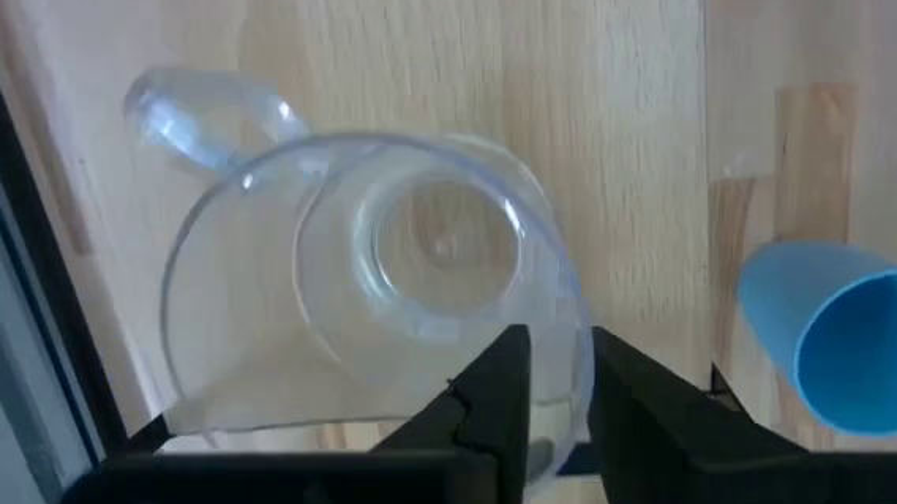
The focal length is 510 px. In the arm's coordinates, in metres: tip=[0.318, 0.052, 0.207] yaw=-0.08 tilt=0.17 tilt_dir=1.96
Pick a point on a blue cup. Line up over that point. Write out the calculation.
Blue cup: pixel (869, 329)
Where the gripper would land: (555, 284)
Error right in the image ~ 0.160 m
Error up in the image ~ -0.047 m
Image right, in the arm's axes = (cos(yaw), sin(yaw)) = (cos(-0.08), sin(-0.08)) = (0.997, -0.080)
Image up, in the arm's axes = (-sin(yaw), cos(yaw)) = (0.080, 0.997)
Move = error right * image right + error up * image up = 0.160 * (0.997, -0.080) + (-0.047) * (0.080, 0.997) = (0.156, -0.060) m
New position = tip + move = (0.318, 0.052) + (0.156, -0.060) = (0.474, -0.008) m
Distance to move = sqrt(0.156**2 + (-0.060)**2) = 0.167 m
Lined up already (within 0.02 m)? 0.167 >= 0.02, so no
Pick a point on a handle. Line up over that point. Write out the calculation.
Handle: pixel (174, 94)
Where the gripper would land: (555, 284)
Error right in the image ~ -0.115 m
Error up in the image ~ 0.059 m
Image right, in the arm's axes = (cos(yaw), sin(yaw)) = (cos(-0.08), sin(-0.08)) = (0.997, -0.080)
Image up, in the arm's axes = (-sin(yaw), cos(yaw)) = (0.080, 0.997)
Move = error right * image right + error up * image up = -0.115 * (0.997, -0.080) + 0.059 * (0.080, 0.997) = (-0.110, 0.068) m
New position = tip + move = (0.318, 0.052) + (-0.110, 0.068) = (0.208, 0.120) m
Distance to move = sqrt((-0.110)**2 + 0.068**2) = 0.129 m
Lined up already (within 0.02 m)? 0.129 >= 0.02, so no
